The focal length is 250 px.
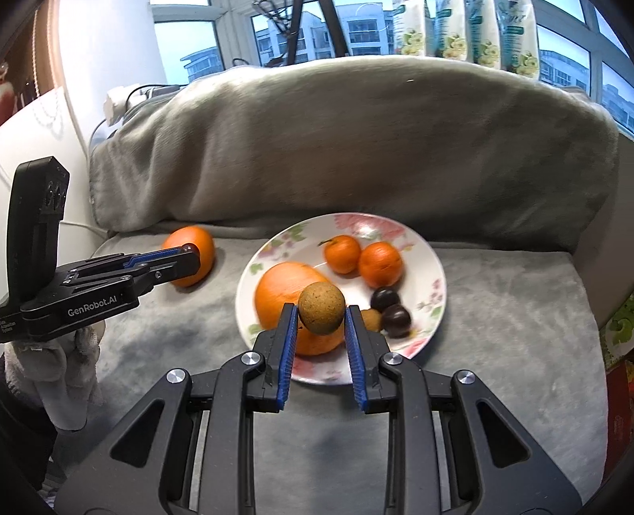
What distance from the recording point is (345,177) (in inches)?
8.97

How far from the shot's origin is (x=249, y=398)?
0.209 ft

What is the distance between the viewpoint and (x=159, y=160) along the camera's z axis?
0.250 metres

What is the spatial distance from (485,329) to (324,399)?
0.145m

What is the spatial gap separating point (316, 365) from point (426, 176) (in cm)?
18.8

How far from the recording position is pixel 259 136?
0.208 meters

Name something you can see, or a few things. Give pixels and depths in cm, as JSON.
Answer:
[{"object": "bulky grey blanket", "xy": [356, 149], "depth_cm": 20.3}, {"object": "small brown round fruit", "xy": [321, 308], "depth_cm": 11.4}, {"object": "loose orange", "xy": [205, 248], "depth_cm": 25.7}]

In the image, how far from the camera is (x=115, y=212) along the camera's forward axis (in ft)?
1.131

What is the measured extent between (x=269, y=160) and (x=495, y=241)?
0.261 metres

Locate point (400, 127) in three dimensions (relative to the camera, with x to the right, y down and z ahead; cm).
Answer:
(7.1, -11.0, 17.9)

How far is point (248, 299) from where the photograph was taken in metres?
0.209

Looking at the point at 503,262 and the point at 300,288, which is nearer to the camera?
the point at 300,288

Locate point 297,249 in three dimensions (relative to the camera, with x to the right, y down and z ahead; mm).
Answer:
(-21, -8, 254)

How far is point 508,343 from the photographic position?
0.153 metres

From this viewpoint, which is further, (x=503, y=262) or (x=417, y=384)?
(x=503, y=262)

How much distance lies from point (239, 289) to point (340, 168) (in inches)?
5.73

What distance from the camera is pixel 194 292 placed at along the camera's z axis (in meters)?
0.258
